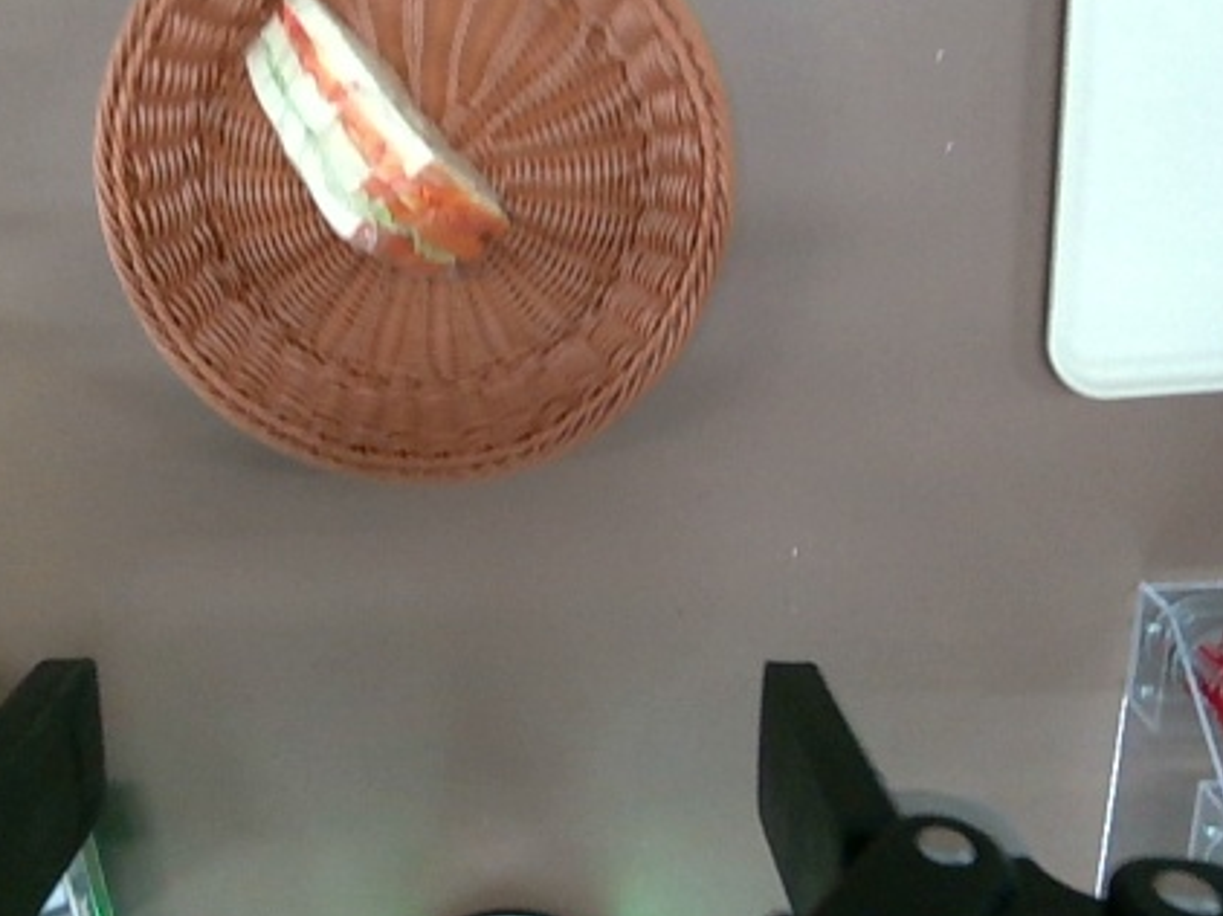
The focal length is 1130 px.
In reality, the sandwich is 0.055 meters wide.
Weighing the sandwich against the basket for camera distance, the nearer is the sandwich.
The longest measurement of the sandwich is around 0.143 meters.
